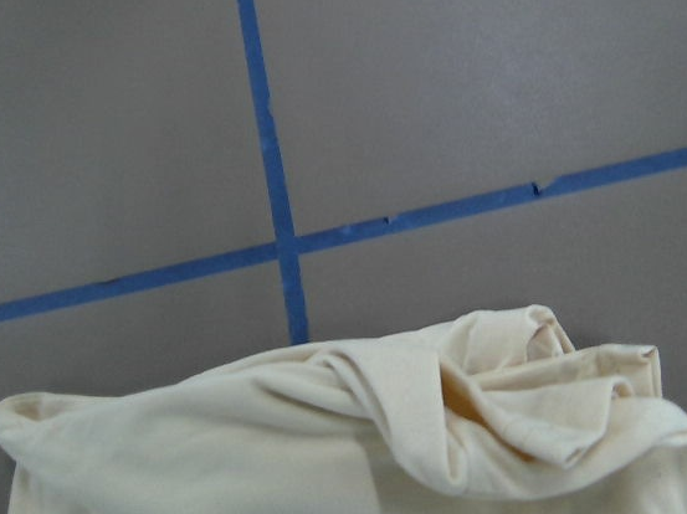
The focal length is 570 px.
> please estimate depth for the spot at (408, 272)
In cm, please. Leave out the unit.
27.3
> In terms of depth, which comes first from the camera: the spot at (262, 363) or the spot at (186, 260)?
spot at (262, 363)
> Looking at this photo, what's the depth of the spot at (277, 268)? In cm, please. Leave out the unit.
28.6
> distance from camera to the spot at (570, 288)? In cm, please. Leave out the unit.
25.7
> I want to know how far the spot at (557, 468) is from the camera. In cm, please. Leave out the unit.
21.1
